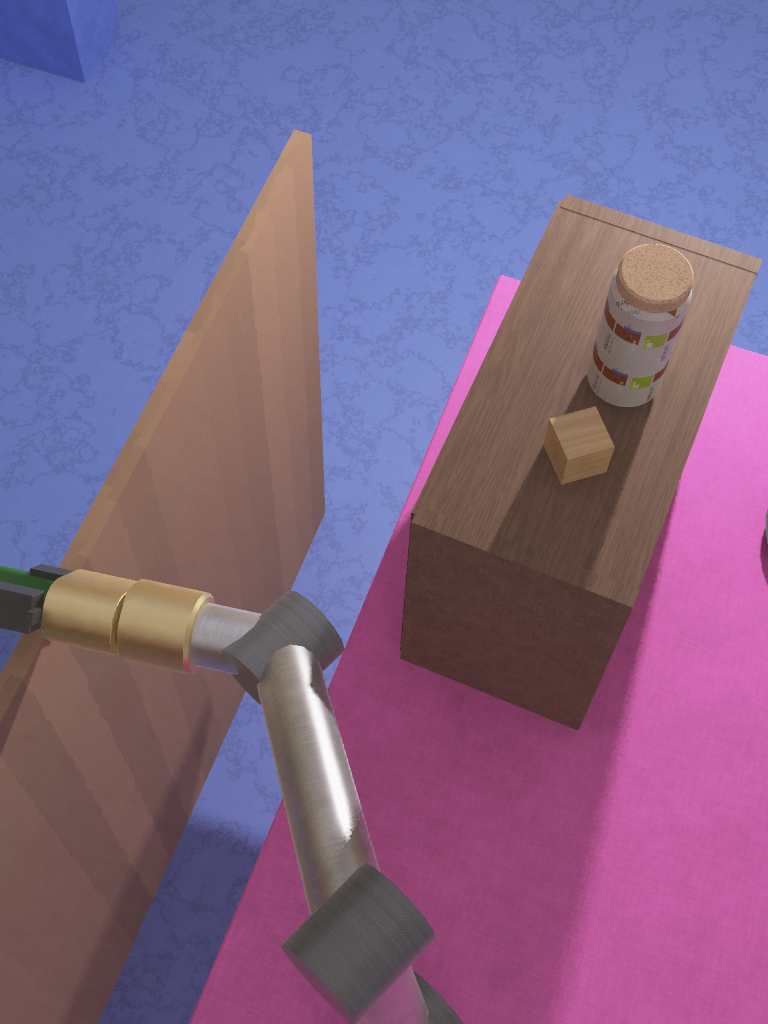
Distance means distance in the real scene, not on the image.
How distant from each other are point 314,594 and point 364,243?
27.89 inches

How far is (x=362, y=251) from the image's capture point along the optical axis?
2500 millimetres

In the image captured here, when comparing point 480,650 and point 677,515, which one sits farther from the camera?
point 677,515

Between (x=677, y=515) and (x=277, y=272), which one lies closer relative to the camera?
(x=677, y=515)

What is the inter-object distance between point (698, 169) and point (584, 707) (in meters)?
1.648

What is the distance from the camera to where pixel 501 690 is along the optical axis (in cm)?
129.1

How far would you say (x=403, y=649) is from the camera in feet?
4.281

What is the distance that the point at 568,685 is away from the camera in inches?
47.95

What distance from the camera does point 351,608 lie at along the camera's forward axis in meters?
2.166

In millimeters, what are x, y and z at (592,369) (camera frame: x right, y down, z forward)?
(170, -116, 1118)

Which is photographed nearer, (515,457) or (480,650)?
(515,457)

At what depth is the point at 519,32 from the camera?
9.086 feet

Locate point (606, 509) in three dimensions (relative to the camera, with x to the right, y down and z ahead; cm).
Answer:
(17.6, -0.2, 108.6)

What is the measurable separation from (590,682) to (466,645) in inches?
4.60

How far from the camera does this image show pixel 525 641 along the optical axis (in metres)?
1.177

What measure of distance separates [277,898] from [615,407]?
522 mm

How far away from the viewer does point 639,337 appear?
1039mm
